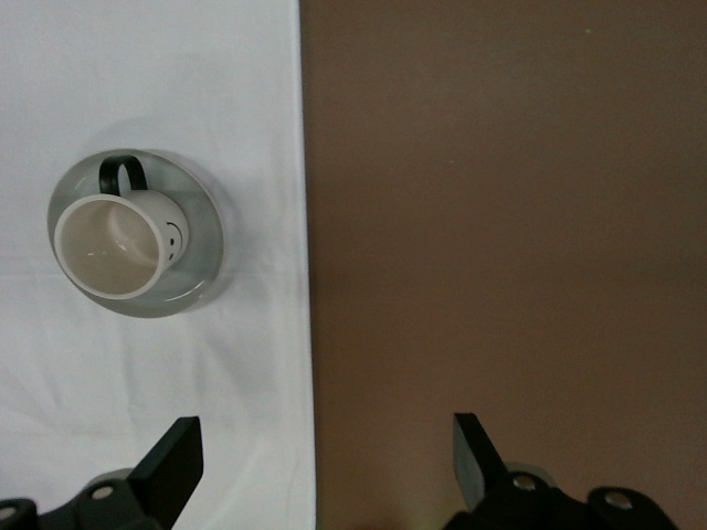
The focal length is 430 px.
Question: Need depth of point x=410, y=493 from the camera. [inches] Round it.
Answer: About 23 in

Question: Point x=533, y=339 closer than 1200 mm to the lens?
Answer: Yes

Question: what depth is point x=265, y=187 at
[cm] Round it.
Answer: About 45 cm

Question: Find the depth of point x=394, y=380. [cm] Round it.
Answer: About 52 cm

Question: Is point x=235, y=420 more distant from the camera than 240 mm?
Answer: Yes

